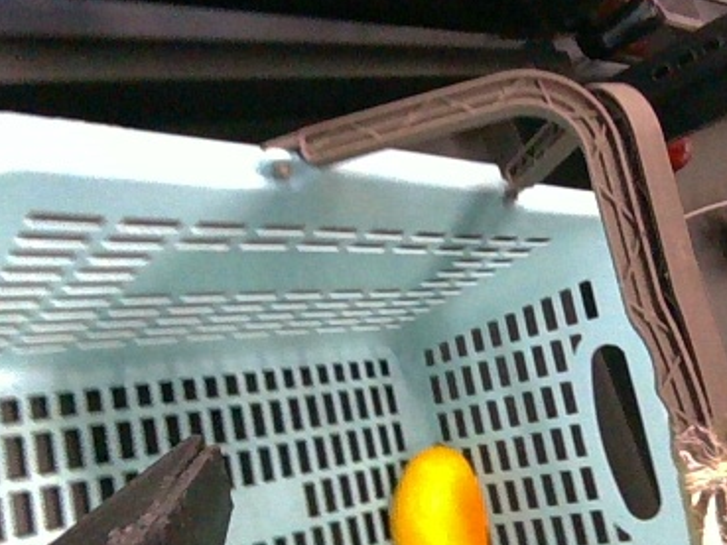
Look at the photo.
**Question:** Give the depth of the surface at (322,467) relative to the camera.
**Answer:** Around 19.9 inches.

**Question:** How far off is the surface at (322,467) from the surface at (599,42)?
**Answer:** Somewhere around 19.6 inches.

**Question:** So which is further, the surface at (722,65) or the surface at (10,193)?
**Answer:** The surface at (722,65) is further away.

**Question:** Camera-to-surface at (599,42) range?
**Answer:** Roughly 29.6 inches from the viewpoint.

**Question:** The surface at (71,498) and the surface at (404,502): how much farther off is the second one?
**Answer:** It's 3.8 inches deeper.

